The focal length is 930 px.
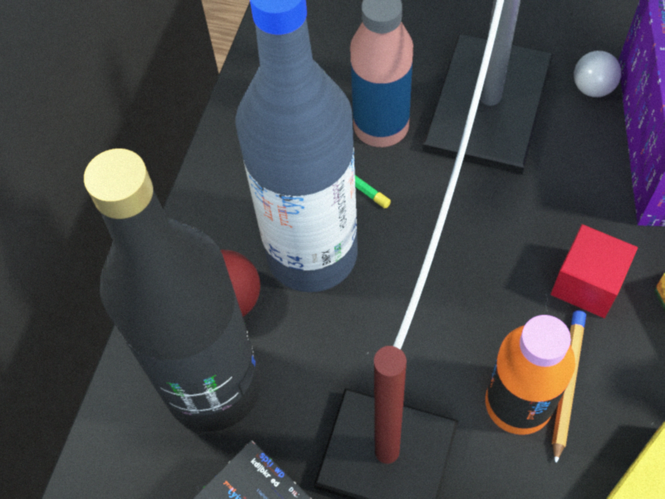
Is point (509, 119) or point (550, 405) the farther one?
point (509, 119)

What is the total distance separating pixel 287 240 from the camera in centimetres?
67.8

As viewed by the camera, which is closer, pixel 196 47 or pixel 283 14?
pixel 283 14

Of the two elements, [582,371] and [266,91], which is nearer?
[266,91]

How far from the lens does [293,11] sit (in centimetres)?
49.9

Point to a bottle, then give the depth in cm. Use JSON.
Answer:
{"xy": [172, 300], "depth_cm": 52.1}

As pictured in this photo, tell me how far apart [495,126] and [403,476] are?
0.31 meters

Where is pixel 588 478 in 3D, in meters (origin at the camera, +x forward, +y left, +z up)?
(0.672, -0.185, -0.166)

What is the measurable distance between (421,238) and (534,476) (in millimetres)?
211

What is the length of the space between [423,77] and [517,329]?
1.007ft

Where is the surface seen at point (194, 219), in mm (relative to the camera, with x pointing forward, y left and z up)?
(787, 117, 26)

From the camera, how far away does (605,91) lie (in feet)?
2.65

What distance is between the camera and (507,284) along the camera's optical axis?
747 mm

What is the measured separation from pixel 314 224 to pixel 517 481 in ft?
0.78

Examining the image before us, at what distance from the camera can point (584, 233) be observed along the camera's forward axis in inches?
28.13

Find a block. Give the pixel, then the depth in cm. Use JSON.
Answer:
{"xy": [593, 271], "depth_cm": 69.9}

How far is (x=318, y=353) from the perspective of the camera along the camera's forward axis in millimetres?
726

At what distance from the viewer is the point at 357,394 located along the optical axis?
2.275 ft

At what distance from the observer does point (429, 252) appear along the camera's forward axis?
600 mm
